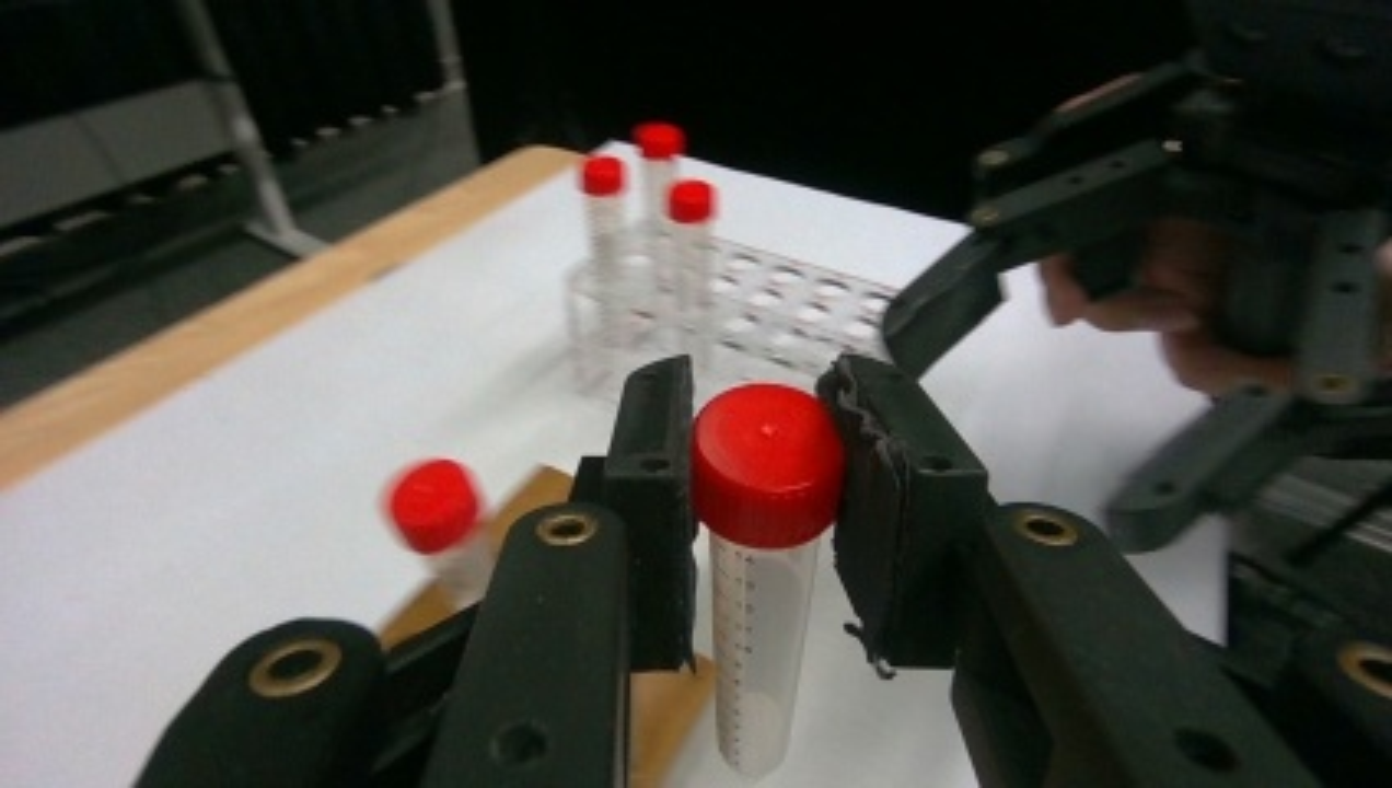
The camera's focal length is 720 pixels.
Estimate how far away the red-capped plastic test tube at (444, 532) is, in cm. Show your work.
Real size ≈ 1.5 cm
Endpoints: (413, 548), (478, 516)
Size in the image = √((478 - 413)² + (548 - 516)²) = 72 px
Distance from the camera = focal length × real size / size in the image = 720 × 1.5 / 72 = 15.0 cm
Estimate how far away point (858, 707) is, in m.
0.259
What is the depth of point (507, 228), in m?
0.532
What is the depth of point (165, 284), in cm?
159.0
